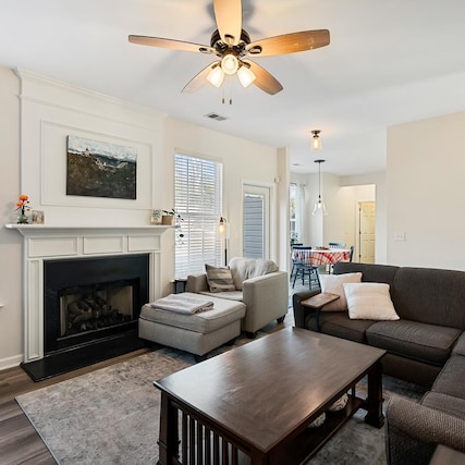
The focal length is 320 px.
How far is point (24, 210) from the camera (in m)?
2.974
